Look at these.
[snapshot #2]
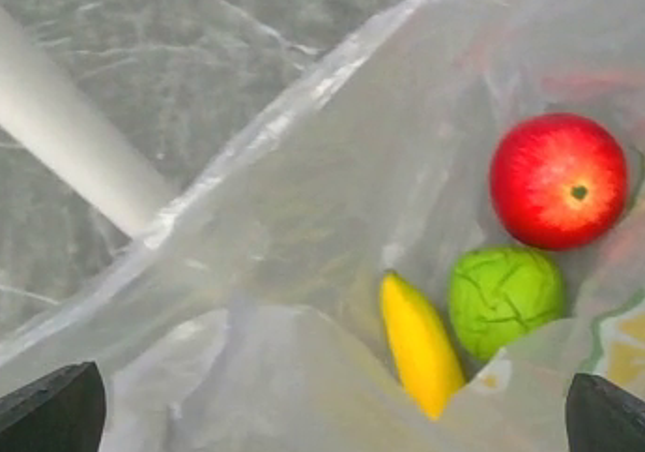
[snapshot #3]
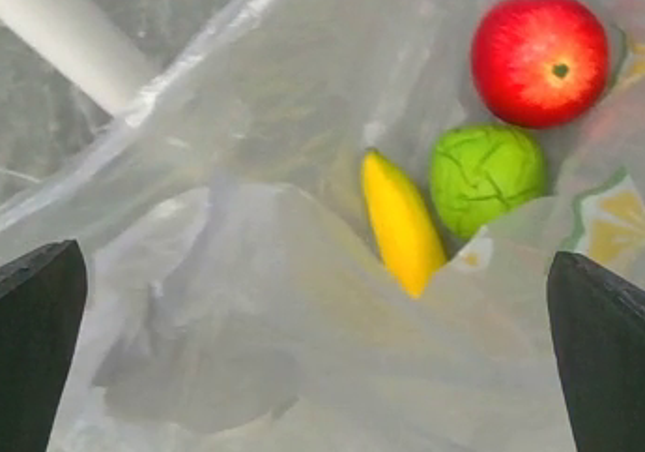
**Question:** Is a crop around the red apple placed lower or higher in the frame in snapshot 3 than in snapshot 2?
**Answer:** Higher

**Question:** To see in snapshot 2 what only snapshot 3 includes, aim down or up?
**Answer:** Down

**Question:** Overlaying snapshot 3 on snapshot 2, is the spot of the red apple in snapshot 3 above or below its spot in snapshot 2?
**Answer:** Above

